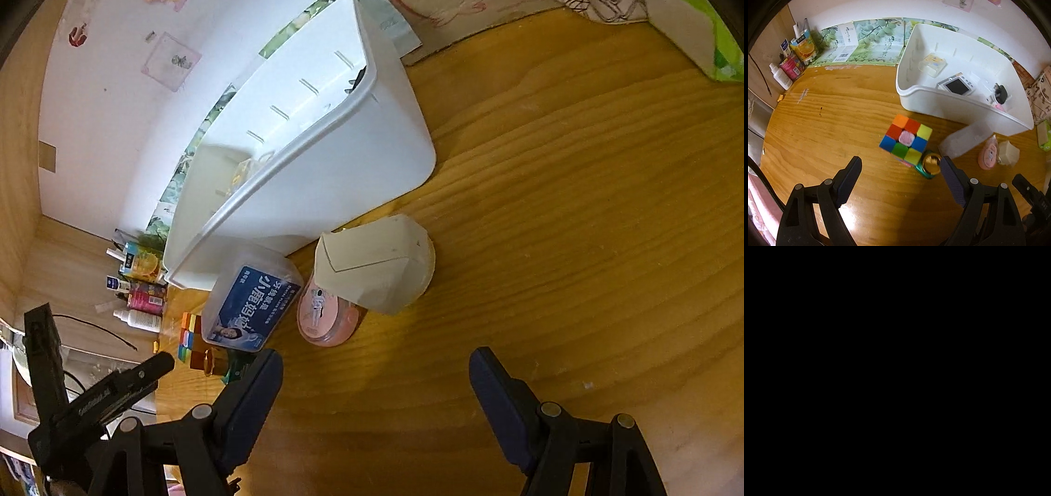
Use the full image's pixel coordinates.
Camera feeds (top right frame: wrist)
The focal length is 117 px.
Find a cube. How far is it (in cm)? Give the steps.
Pixel: (906, 140)
Edges: (896, 158), (915, 120)
Size in pixels = √((915 - 896)² + (158 - 120)²) = 42 px
True size ≈ 5.6 cm
Distance from the camera = focal length · true size / size in pixels = 117 · 5.6 / 42 = 15.6 cm
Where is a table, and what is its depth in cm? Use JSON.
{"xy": [824, 132], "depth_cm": 20.4}
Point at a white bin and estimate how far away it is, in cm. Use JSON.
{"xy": [956, 111], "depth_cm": 17.1}
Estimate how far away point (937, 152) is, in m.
0.192
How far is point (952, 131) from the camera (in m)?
0.206
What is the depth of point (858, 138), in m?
0.201
